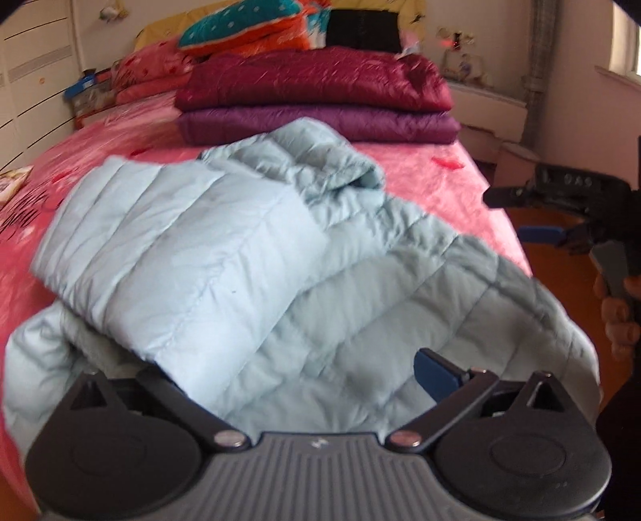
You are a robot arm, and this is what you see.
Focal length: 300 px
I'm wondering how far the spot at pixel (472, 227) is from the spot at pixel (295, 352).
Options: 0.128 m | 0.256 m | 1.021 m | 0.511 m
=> 0.256 m
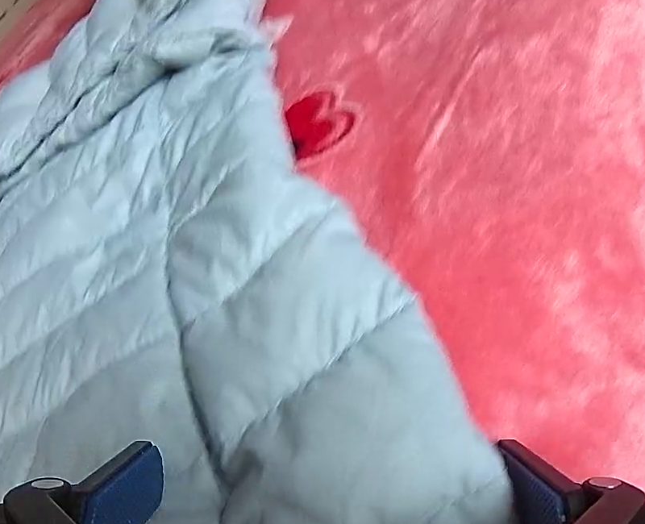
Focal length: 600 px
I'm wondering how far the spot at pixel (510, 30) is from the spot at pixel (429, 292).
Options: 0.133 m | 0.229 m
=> 0.133 m
